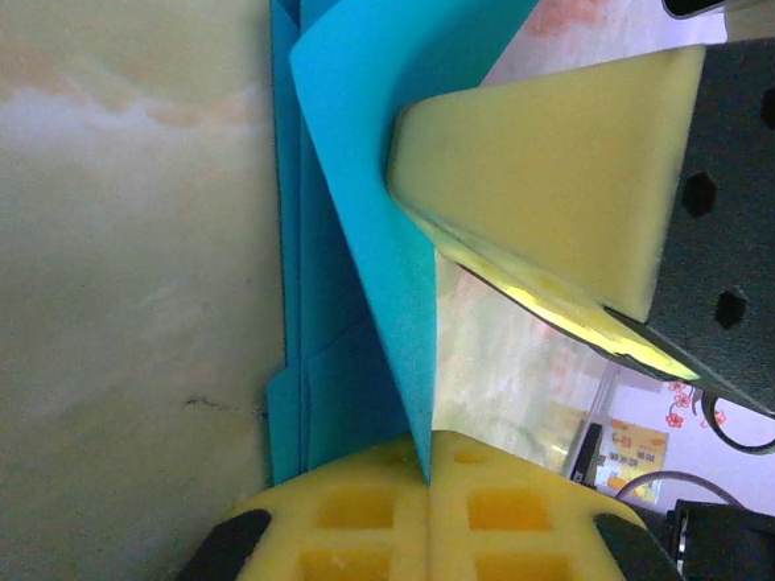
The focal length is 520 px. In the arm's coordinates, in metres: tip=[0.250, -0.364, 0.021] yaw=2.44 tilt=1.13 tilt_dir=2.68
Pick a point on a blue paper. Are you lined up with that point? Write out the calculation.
Blue paper: at (420, 32)
Spot straight below the gripper: (404, 418)
Error right in the image ≈ -0.001 m
Error up in the image ≈ 0.066 m
Image right, in the arm's axes = (cos(yaw), sin(yaw)) = (cos(2.44), sin(2.44)) = (-0.764, 0.645)
Image up, in the arm's axes = (-sin(yaw), cos(yaw)) = (-0.645, -0.764)
Move = error right × image right + error up × image up = -0.001 × (-0.764, 0.645) + 0.066 × (-0.645, -0.764) = (-0.042, -0.051) m
Target = tip + move = (0.250, -0.364) + (-0.042, -0.051) = (0.208, -0.415) m
Length of the move = √((-0.042)² + (-0.051)²) = 0.066 m
Lined up (within 0.02 m)? 0.066 ≥ 0.02, so no
